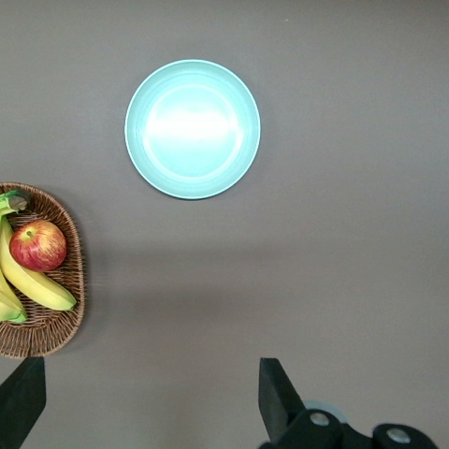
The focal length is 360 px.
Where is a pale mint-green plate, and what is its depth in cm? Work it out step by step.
Location: (193, 121)
Edge pixels: (192, 60), (192, 198)
Span in the image = 198 - 60 = 138 px
Physical span ≈ 19.9 cm
Depth = focal length * physical span / span in the image = 360 * 19.9 / 138 = 51.9 cm
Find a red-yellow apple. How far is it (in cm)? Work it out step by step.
Location: (38, 243)
Edge pixels: (14, 232), (64, 257)
Span in the image = sqrt((64 - 14)^2 + (257 - 232)^2) = 56 px
Physical span ≈ 7.8 cm
Depth = focal length * physical span / span in the image = 360 * 7.8 / 56 = 50.1 cm
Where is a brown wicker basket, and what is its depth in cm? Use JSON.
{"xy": [47, 329], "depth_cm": 58.2}
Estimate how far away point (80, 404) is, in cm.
61.8
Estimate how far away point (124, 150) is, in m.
0.555
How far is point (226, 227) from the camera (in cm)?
57.2
